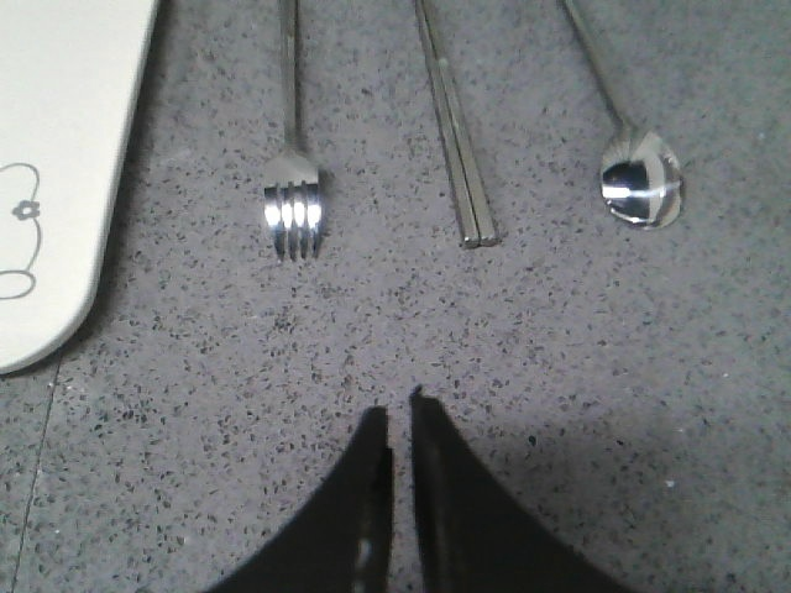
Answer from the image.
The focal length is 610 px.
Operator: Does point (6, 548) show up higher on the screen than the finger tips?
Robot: No.
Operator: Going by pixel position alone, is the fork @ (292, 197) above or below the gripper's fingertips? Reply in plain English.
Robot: The fork @ (292, 197) appears above the gripper's fingertips in the shot.
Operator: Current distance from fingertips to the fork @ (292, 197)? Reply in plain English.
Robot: The fork @ (292, 197) is located 170 mm from the end effector's fingertips.
